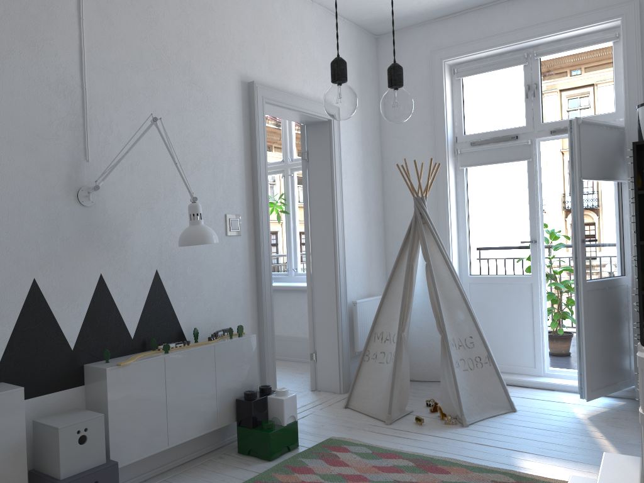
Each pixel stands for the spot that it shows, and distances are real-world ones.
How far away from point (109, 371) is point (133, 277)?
0.51 m

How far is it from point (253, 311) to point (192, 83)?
1.40 meters

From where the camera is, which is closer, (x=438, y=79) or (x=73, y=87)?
(x=73, y=87)

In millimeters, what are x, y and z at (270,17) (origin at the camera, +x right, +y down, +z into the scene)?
(-345, -1515, 3703)

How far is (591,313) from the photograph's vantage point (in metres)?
3.58

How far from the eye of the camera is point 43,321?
241 centimetres

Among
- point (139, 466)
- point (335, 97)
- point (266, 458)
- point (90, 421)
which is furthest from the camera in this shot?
point (266, 458)

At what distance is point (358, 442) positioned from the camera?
10.3ft

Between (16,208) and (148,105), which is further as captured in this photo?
(148,105)

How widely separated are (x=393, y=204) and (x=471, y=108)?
100 centimetres

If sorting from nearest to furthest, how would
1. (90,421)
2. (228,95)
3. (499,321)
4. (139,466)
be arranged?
(90,421) → (139,466) → (228,95) → (499,321)

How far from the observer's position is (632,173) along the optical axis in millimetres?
3714

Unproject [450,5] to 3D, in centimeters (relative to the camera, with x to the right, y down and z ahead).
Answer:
(99, -185, 428)

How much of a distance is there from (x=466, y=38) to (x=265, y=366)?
2.95 m

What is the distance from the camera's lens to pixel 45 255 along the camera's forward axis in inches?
95.6

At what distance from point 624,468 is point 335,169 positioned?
107 inches

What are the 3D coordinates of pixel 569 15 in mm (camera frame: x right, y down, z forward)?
(1735, -1618, 3911)

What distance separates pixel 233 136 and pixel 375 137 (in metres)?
1.74

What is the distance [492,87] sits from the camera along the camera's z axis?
442 centimetres

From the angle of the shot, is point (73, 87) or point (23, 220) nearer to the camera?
point (23, 220)

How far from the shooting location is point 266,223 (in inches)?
139

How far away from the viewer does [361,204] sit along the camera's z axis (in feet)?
15.0

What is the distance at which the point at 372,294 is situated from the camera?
4.67 meters
